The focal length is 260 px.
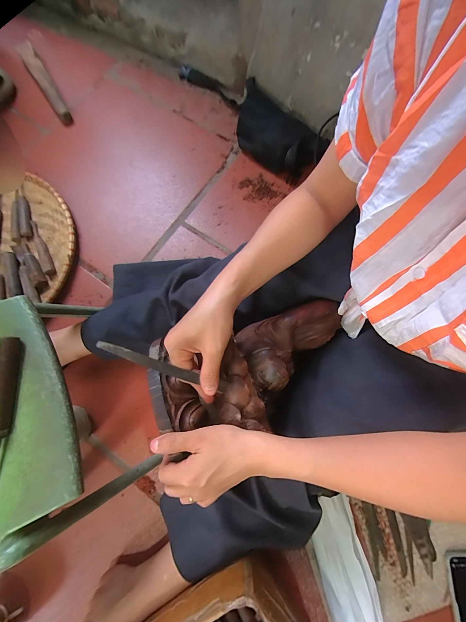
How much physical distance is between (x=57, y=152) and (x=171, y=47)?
0.438m

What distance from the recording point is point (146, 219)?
2.120 ft

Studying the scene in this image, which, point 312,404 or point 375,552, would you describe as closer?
point 312,404

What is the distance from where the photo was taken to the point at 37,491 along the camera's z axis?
0.907 feet

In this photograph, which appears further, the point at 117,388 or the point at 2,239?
the point at 2,239

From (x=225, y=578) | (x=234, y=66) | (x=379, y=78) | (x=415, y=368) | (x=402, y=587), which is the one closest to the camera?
(x=379, y=78)

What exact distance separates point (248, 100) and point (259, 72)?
61 millimetres

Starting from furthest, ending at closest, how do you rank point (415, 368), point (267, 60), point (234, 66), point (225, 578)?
point (234, 66), point (267, 60), point (225, 578), point (415, 368)

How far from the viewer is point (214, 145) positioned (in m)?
0.690

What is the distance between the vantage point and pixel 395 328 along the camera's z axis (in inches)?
11.71

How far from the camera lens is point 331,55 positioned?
0.533 m

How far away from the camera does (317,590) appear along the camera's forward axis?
45.4cm

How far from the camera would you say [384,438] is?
26.3cm

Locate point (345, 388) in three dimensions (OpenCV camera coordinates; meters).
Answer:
(0.166, 0.114, 0.381)

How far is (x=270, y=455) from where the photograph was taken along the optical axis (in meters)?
0.266

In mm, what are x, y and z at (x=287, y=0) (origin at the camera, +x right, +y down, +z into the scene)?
(109, -617, 510)

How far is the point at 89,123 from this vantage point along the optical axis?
2.313 ft

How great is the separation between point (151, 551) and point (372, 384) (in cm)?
50.3

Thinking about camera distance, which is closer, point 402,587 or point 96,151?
point 402,587

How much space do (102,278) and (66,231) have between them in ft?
0.481

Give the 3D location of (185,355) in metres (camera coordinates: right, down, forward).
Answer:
(-0.053, 0.050, 0.285)

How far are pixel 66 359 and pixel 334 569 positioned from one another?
629mm
